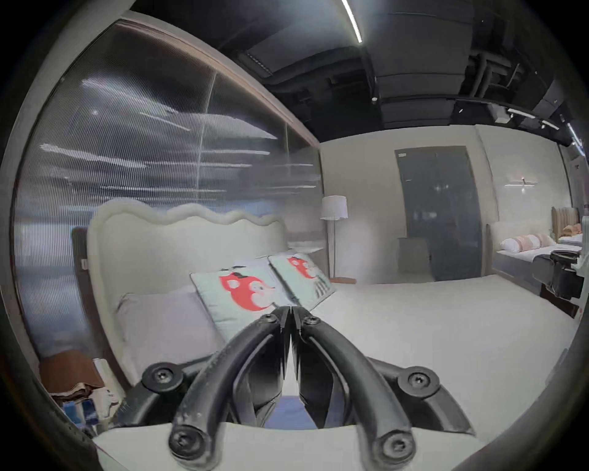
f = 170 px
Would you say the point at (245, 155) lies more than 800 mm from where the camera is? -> Yes.
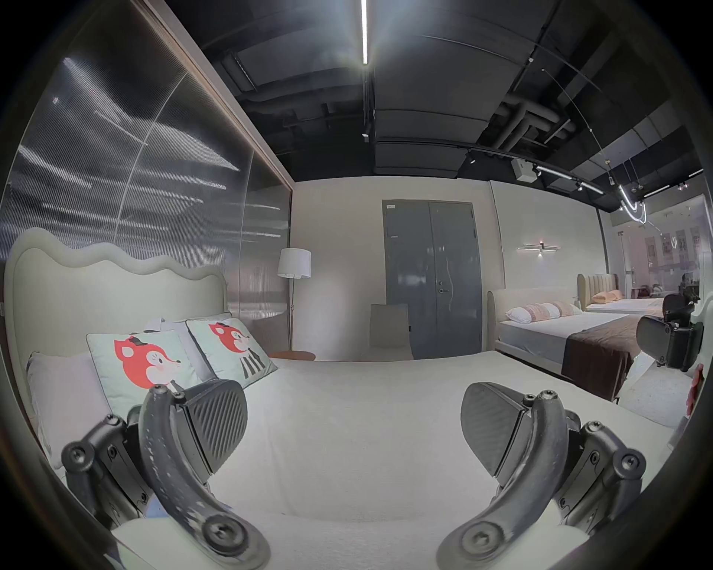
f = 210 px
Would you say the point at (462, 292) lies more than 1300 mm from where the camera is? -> Yes.
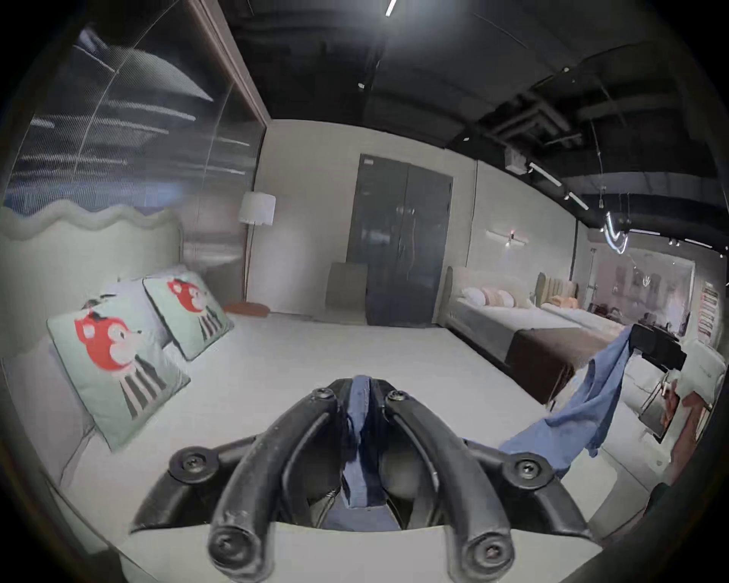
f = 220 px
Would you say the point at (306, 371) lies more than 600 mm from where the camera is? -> Yes.
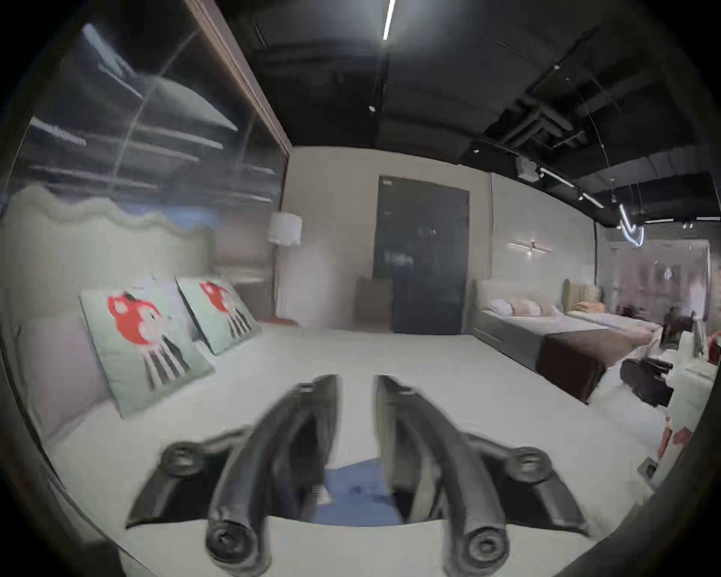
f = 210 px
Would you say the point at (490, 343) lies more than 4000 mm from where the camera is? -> No.
